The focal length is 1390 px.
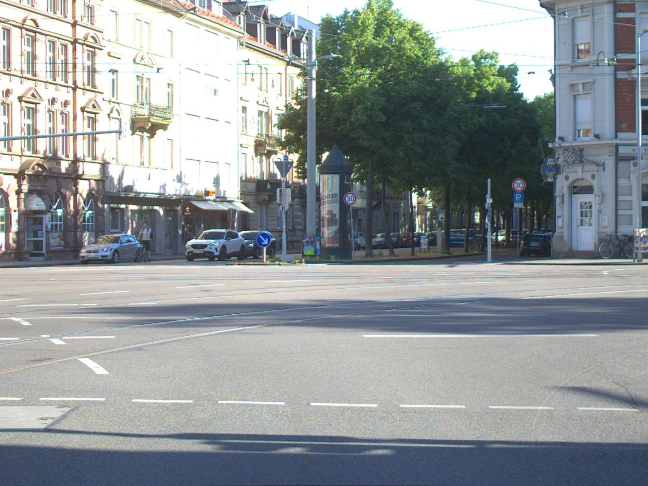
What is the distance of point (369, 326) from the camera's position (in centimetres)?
1848

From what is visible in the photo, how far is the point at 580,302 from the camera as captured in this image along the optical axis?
23.4m

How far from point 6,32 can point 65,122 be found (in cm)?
719

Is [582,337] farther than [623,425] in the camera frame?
Yes

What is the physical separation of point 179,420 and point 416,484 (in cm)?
259

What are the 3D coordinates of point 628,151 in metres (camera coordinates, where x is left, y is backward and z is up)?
(-12.62, -57.58, 3.78)

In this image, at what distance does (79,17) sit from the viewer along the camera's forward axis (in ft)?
237

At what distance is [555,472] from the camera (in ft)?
27.5

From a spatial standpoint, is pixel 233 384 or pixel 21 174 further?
pixel 21 174

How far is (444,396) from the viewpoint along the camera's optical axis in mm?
11558

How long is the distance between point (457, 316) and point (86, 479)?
12572 millimetres

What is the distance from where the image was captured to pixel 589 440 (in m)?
9.50

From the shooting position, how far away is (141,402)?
10.8m

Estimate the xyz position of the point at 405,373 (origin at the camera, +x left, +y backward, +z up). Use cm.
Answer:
(-77, -1315, -123)

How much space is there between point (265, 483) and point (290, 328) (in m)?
10.2

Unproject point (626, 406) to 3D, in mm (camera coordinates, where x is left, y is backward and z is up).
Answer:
(-2445, -11241, -1316)

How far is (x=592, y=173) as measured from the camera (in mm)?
58696

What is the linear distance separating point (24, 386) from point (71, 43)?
61998 millimetres

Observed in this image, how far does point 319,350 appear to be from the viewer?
50.2 ft

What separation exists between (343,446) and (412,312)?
12.0 metres

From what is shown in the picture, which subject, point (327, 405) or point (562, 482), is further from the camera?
point (327, 405)

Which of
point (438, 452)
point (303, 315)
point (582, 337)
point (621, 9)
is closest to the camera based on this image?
point (438, 452)

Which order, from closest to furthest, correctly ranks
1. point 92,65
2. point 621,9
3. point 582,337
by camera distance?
point 582,337, point 621,9, point 92,65
